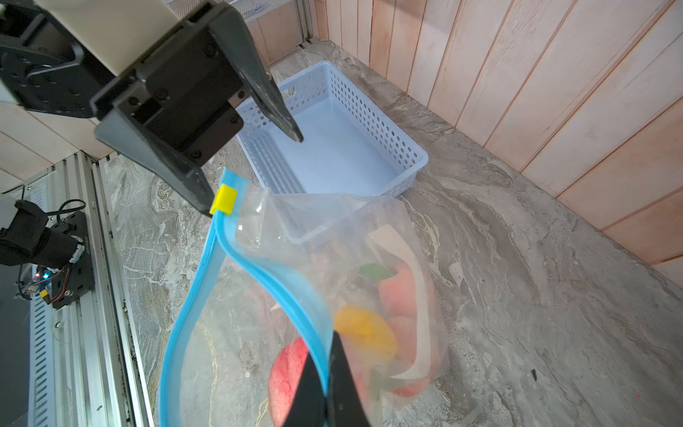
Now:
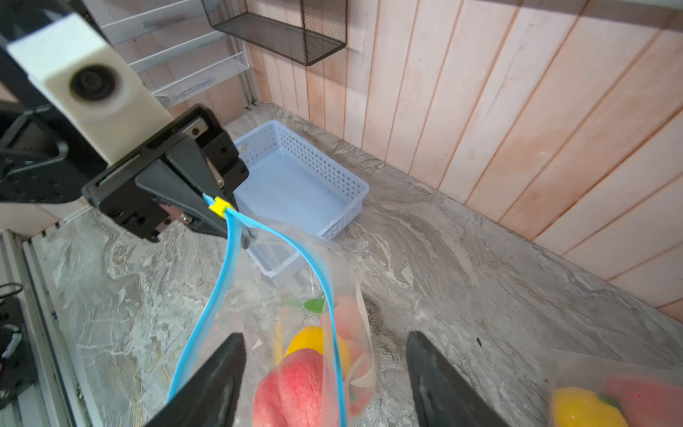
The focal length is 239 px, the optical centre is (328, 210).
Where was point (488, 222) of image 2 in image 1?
[587, 227]
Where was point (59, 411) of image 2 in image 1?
[107, 319]
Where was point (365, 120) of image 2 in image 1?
[439, 69]
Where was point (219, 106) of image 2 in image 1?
[271, 40]
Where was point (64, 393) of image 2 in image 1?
[113, 303]
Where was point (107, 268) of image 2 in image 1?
[153, 201]
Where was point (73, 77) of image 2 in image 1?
moved
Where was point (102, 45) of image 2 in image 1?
moved
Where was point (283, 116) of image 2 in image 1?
[339, 57]
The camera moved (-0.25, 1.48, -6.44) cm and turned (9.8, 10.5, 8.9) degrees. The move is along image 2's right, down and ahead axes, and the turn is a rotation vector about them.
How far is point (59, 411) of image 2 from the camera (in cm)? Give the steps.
Match in image 1: (107, 319)
Lens distortion: small, but non-square pixels can throw off triangulation
Depth by eye ≈ 37.3 cm
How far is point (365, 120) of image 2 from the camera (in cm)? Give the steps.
Match in image 1: (439, 69)
Lens distortion: small, but non-square pixels can throw off triangulation
Depth by eye ≈ 62.2 cm
